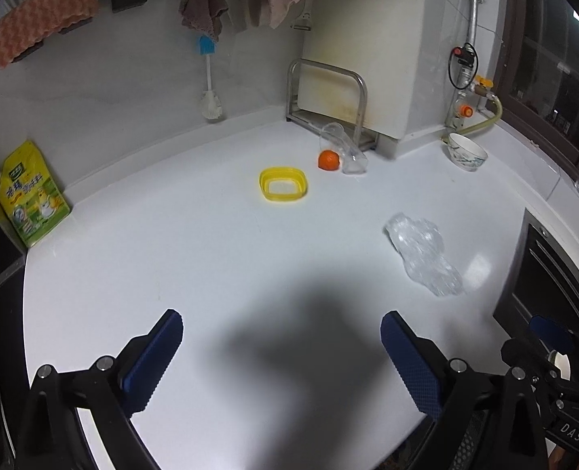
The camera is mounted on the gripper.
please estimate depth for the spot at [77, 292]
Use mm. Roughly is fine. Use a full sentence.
Measured from the camera, the spot at [77, 292] is 237 mm away.

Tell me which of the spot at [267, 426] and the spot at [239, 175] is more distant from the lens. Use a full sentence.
Comparing how far the spot at [267, 426] and the spot at [239, 175] are from the camera, the farther is the spot at [239, 175].

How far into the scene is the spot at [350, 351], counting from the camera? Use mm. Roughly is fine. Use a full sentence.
The spot at [350, 351] lies at roughly 224 mm from the camera.

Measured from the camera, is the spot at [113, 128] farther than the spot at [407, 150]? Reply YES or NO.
NO.

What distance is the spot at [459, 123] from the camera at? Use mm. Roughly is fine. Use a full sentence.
In this image, the depth of the spot at [459, 123] is roughly 507 mm.

